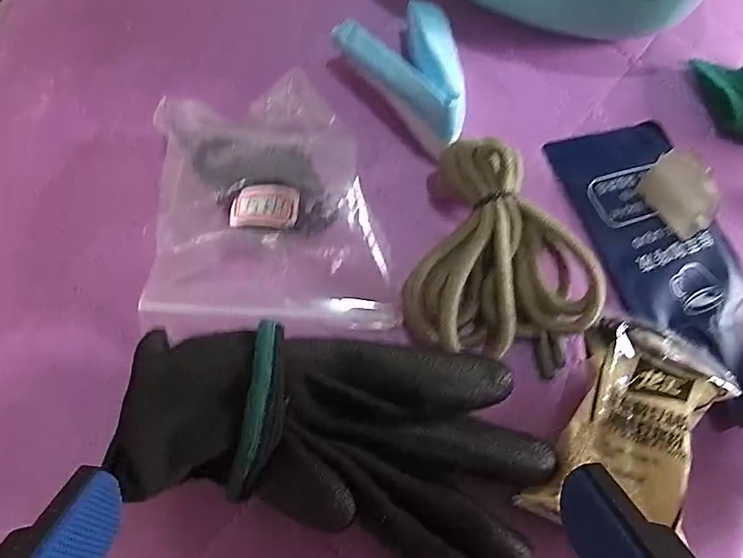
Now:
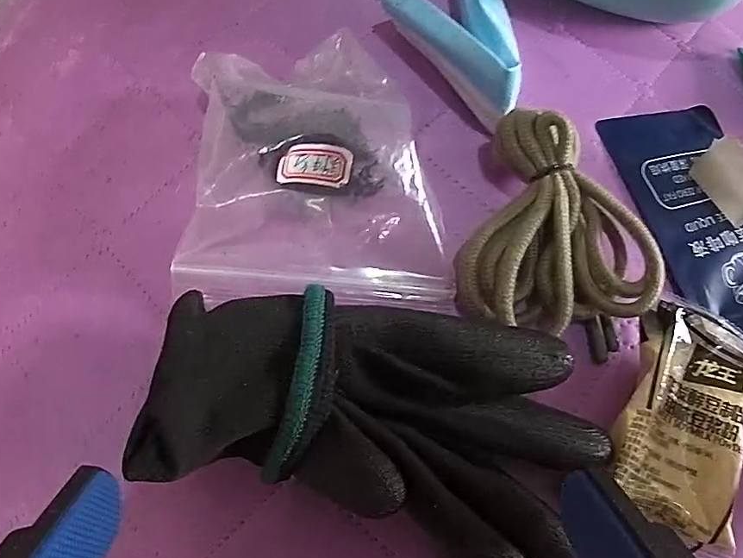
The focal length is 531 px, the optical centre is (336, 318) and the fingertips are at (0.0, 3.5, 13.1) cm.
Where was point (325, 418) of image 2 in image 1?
[277, 442]
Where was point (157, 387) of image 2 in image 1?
[125, 418]
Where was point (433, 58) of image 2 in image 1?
[382, 92]
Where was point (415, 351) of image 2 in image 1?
[360, 377]
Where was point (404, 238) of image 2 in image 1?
[353, 270]
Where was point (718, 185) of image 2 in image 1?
[665, 199]
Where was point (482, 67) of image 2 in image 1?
[425, 102]
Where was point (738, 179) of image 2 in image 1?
[685, 192]
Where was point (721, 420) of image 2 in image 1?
[666, 429]
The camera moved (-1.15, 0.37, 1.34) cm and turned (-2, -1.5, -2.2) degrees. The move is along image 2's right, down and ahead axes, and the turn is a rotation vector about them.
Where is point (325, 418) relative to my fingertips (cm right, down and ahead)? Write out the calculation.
In image 1: (277, 442)
Lens distortion: small
With the camera's turn undone = (277, 442) rotated by (2, 1.5, 2.2) degrees = (287, 420)
Disparity in x = 287 - 325 = -38 px
Pixels from centre = 287 - 336 = -49 px
Depth = (focal length * move right - pixels from centre * move ahead) / disparity = (531 * (-1.15) - (-49) * 1.34) / (-38) = (-610.65 - (-65.66)) / (-38) = -544.99 / (-38) = 14.3 cm
Right of the camera = (x - centre x) * depth / focal length = (325 - 336) * 14.3 / 531 = -0.3 cm
Down from the camera = (y - centre y) * depth / focal length = (418 - 318) * 14.3 / 531 = 2.7 cm
Offset = (right, down, depth) - fingertips = (-0.3, 2.7, 14.3) - (0.0, 3.5, 13.1) = (-0.3, -0.8, 1.2) cm
Between the fingers? maybe
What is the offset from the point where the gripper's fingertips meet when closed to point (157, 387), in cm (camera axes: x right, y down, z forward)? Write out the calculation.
In image 1: (125, 418)
Lens distortion: too large to triangulate
Depth ~ 13.6 cm
Right of the camera ~ -4.8 cm
Down from the camera ~ 1.9 cm
Offset = (right, down, depth) - fingertips = (-4.8, 1.9, 13.6) - (0.0, 3.5, 13.1) = (-4.8, -1.6, 0.5) cm
Between the fingers? maybe
